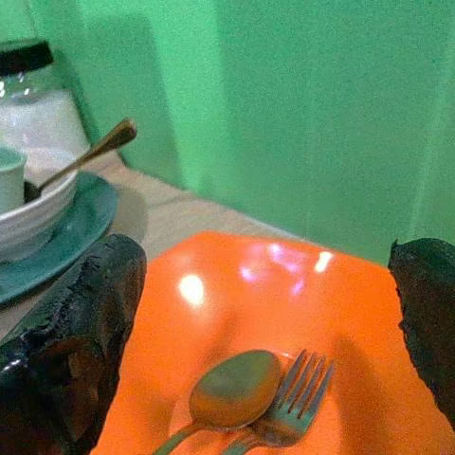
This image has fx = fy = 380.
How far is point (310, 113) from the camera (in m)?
0.246
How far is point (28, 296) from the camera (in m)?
0.300
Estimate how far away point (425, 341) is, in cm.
8.4
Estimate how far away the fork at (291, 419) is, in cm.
18.1
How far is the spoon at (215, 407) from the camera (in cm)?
19.3
